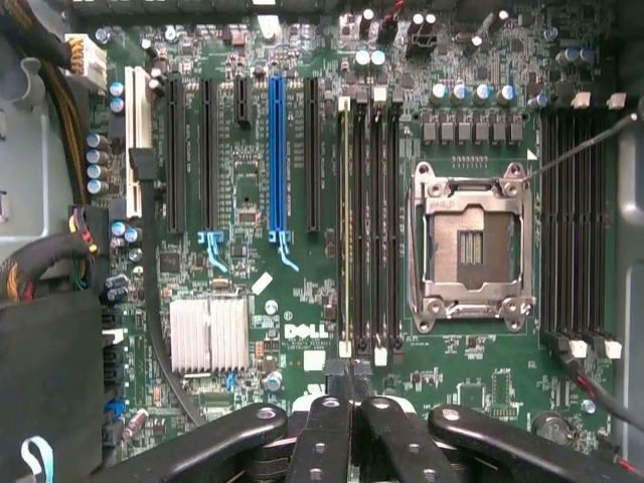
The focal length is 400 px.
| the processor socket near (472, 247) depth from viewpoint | 24.1 cm |
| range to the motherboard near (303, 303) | 24.4 cm |
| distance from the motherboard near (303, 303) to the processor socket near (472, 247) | 10.9 cm |
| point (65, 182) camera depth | 23.0 cm |
